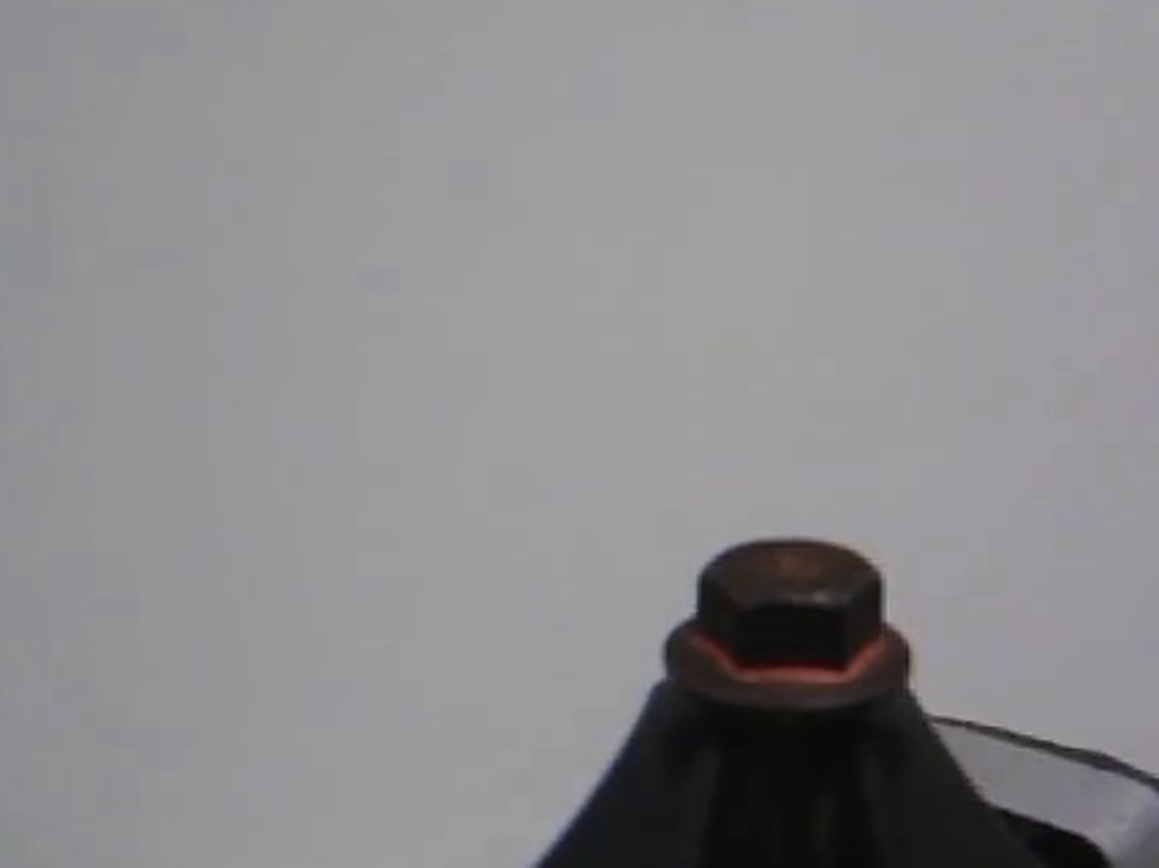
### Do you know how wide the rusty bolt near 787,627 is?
15 millimeters

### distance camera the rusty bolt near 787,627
105 millimeters

